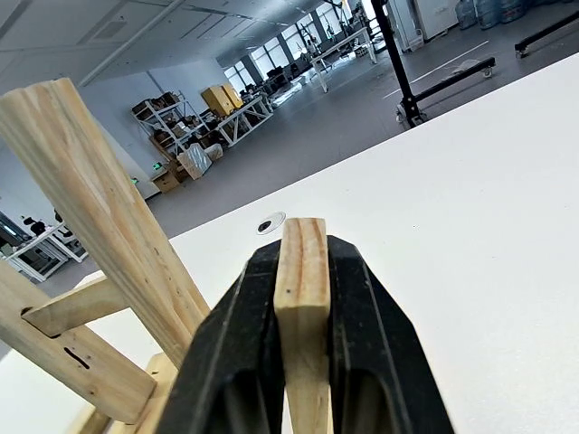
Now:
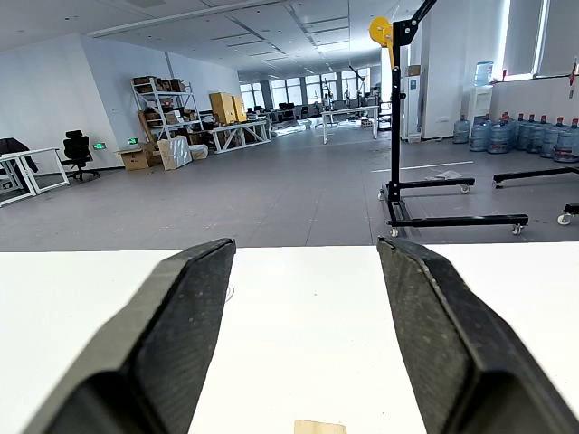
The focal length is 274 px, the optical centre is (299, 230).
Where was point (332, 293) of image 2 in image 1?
[361, 183]
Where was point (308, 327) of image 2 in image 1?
[349, 209]
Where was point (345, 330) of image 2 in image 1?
[377, 199]
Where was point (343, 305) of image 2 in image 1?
[371, 186]
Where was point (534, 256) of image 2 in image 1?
[527, 85]
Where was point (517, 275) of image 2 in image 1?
[512, 105]
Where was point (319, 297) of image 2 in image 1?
[352, 189]
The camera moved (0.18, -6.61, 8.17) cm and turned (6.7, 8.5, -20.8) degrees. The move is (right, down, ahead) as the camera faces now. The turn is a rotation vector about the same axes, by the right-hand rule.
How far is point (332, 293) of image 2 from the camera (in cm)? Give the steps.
Match in image 1: (361, 183)
Lens distortion: small
Corrected for the turn = (361, 183) rotated by (-6.7, -8.5, 20.8) degrees = (326, 233)
Shift in y = 233 - 293 = -60 px
Pixels from centre = 233 - 230 = 3 px
Depth = (focal length * move down - pixels from centre * move ahead) / shift = (274 * (-6.61) - 3 * 8.17) / (-60) = (-1811.14 - 24.51) / (-60) = -1835.65 / (-60) = 30.6 cm
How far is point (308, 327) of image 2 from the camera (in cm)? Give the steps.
Match in image 1: (349, 209)
Lens distortion: small
Corrected for the turn = (349, 209) rotated by (-6.7, -8.5, 20.8) degrees = (307, 252)
Shift in y = 252 - 327 = -75 px
Pixels from centre = 252 - 230 = 22 px
Depth = (focal length * move down - pixels from centre * move ahead) / shift = (274 * (-6.61) - 22 * 8.17) / (-75) = (-1811.14 - 179.74) / (-75) = -1990.88 / (-75) = 26.5 cm
